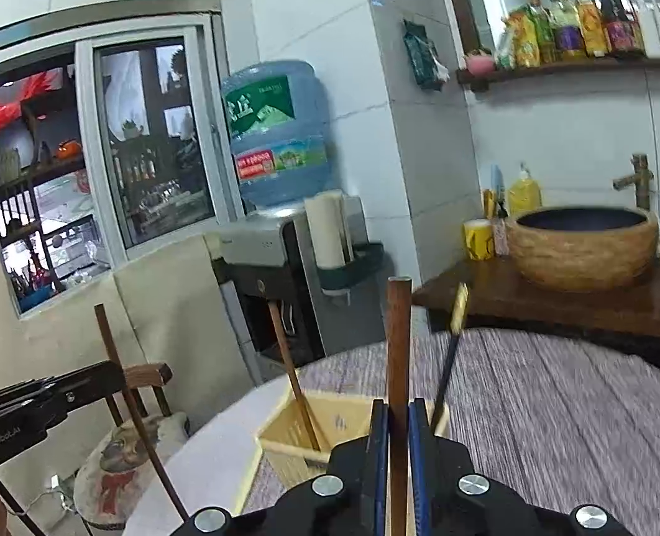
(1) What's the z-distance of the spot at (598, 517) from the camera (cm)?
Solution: 5.0 centimetres
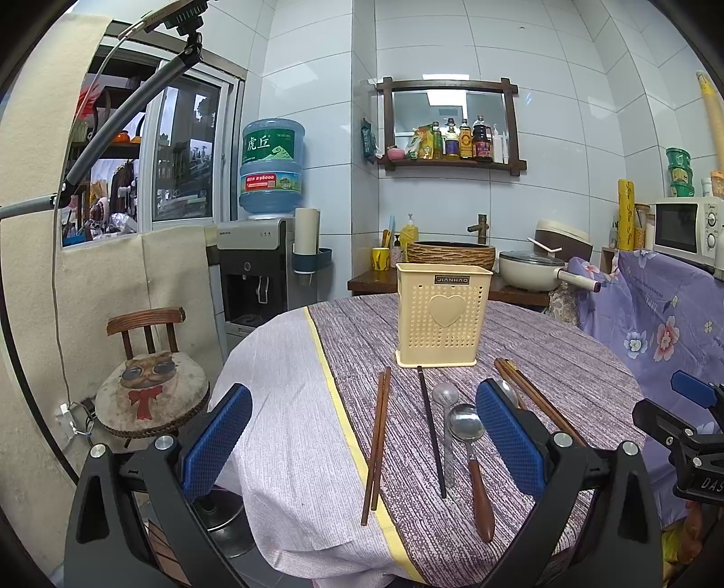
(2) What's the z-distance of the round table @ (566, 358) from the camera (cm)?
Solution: 41.4 centimetres
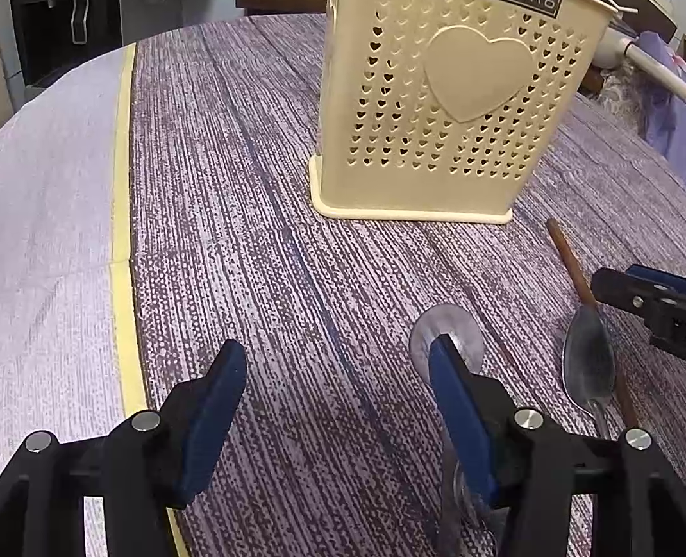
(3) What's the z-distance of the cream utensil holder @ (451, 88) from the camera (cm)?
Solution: 16.0 centimetres
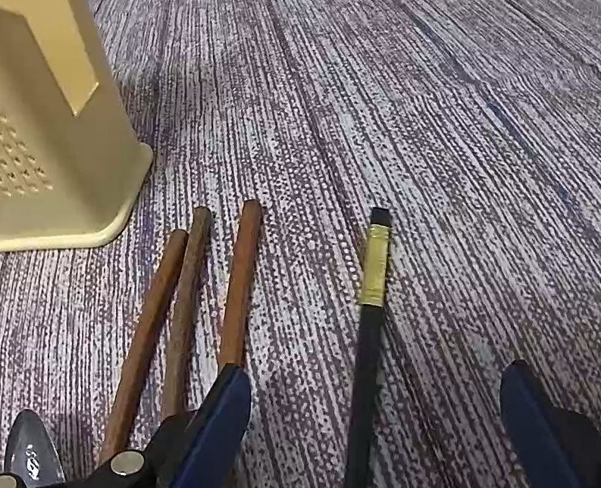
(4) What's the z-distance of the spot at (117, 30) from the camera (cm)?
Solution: 34.7 centimetres
